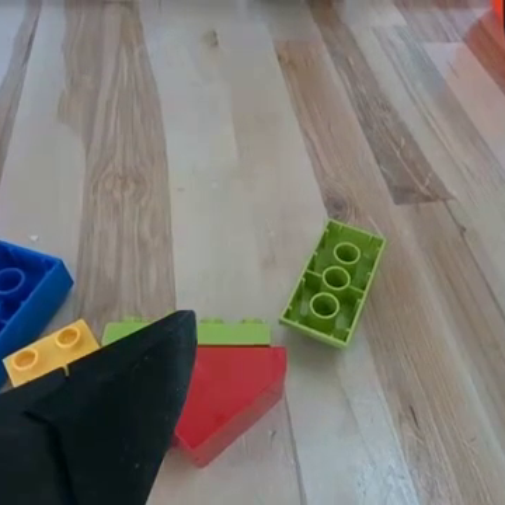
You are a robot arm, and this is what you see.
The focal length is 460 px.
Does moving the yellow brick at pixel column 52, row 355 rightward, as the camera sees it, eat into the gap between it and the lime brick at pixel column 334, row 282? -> yes
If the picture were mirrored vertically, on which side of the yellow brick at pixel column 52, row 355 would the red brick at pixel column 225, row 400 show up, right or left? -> right
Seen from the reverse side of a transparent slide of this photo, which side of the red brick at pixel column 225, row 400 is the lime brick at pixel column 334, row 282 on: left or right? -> left
